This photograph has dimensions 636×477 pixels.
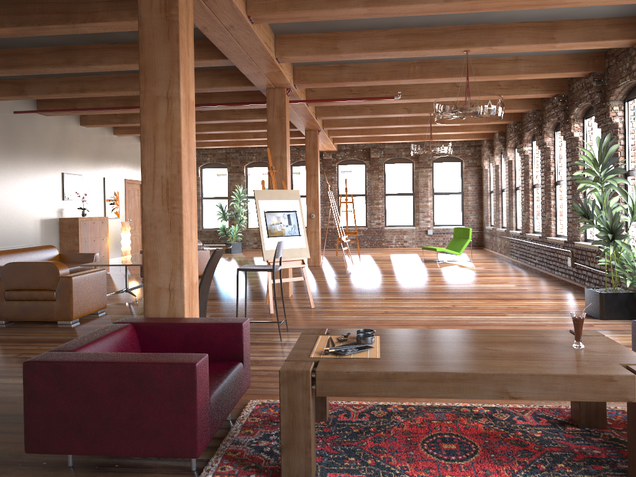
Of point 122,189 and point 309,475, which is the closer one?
point 309,475

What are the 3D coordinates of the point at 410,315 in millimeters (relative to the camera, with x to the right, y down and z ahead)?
(1103, 1229, 6581)

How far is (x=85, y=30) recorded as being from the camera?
217 inches

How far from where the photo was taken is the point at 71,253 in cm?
1012

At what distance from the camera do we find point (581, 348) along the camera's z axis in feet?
9.36

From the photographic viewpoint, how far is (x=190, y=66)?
3897mm

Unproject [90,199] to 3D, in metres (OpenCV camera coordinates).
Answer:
(-4.90, -0.29, 11.85)

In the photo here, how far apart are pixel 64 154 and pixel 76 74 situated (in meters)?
3.11

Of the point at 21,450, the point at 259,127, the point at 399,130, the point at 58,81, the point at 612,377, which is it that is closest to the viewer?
the point at 612,377

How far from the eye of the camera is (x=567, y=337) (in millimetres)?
3092

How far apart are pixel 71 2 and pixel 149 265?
312 cm

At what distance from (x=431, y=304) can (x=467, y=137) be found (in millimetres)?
8647

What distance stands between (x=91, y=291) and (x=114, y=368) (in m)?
4.64

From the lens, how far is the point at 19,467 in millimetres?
2823

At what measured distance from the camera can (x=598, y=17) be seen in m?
6.18

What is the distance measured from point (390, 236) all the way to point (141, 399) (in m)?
14.8

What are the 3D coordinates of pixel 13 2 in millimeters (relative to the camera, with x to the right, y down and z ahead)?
(-2964, -2056, 5365)

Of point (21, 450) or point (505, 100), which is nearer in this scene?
point (21, 450)

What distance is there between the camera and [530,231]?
467 inches

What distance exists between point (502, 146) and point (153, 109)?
11287mm

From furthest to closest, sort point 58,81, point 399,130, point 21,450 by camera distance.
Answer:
point 399,130, point 58,81, point 21,450

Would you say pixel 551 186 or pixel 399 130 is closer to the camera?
pixel 551 186

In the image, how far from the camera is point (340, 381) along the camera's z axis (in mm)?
2534
